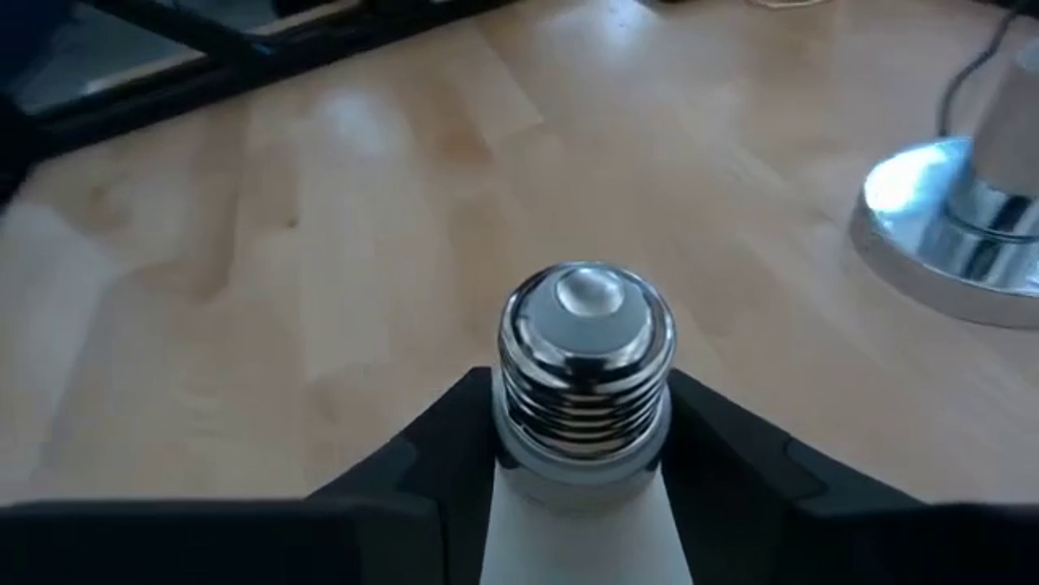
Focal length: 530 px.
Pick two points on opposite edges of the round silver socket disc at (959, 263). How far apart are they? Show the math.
Real size ≈ 8.5 cm
Edges: (890, 160), (1001, 325)
Size in the image = √((1001 − 890)² + (325 − 160)²) = 199 px
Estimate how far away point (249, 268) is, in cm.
31.0
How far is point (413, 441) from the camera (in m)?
0.071
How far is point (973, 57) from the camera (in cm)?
31.3
